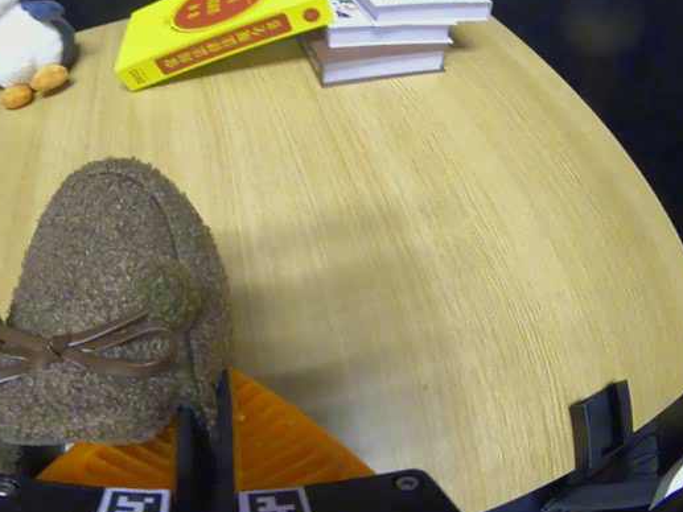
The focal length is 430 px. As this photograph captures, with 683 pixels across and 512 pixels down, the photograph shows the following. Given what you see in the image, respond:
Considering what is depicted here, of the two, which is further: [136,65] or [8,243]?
[136,65]

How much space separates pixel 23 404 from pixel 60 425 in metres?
0.01

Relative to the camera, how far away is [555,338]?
1.060 ft

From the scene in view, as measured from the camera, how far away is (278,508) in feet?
0.23

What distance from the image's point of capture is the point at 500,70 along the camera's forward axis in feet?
1.61

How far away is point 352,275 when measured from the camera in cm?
33.8

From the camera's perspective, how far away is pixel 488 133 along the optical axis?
1.410 ft

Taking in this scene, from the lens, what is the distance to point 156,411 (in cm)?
10.6

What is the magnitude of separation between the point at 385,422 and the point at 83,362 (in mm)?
230

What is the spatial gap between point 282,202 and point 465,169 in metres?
0.18

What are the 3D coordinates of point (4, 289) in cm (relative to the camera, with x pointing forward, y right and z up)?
(30.0, -29.1, -4.6)

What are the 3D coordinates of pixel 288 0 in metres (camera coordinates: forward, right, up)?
(0.385, -0.036, 0.308)

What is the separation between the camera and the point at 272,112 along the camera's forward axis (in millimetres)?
424

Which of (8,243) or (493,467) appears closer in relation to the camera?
(493,467)

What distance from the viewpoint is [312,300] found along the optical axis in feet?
1.07

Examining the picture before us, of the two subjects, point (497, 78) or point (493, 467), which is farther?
point (497, 78)

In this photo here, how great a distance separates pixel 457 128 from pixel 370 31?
0.498 feet
